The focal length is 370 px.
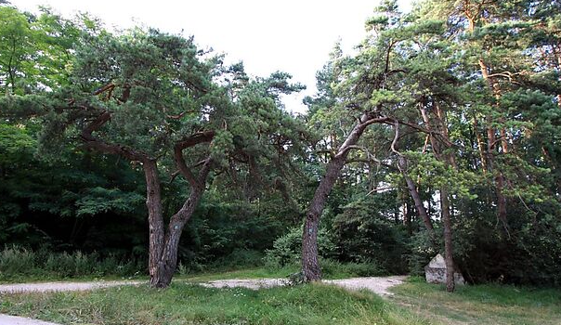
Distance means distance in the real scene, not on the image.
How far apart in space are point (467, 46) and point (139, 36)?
7.75 meters

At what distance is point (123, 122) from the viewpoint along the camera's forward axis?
7.70 meters

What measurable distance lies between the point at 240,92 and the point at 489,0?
25.8 ft

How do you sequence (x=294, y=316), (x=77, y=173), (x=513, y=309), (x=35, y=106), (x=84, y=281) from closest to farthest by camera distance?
(x=294, y=316) → (x=35, y=106) → (x=513, y=309) → (x=84, y=281) → (x=77, y=173)

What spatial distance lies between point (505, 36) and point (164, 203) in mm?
13034

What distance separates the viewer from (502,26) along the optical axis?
27.9 ft

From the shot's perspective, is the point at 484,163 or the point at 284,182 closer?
the point at 484,163

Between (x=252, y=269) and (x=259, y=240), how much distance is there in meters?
4.10

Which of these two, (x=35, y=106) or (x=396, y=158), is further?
(x=396, y=158)

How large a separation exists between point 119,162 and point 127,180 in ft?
2.50

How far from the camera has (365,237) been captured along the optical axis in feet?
58.7

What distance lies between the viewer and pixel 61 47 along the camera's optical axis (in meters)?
13.7

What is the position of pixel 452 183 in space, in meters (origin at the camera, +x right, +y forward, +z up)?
(3.40, 7.29, -0.41)

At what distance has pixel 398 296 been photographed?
33.1 feet

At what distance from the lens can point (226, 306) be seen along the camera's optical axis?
6874 millimetres

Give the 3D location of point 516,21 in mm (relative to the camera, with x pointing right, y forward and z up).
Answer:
(5583, 8704, 3323)

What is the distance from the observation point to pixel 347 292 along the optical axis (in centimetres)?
728

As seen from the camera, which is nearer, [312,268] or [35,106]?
[35,106]

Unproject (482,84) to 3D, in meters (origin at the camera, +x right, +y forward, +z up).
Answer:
(5.02, 9.17, 1.93)

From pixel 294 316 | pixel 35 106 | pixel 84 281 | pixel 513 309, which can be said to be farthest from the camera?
pixel 84 281

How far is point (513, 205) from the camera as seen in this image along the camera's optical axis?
11.1 metres

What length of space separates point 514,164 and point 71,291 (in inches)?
391

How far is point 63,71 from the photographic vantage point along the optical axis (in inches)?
517
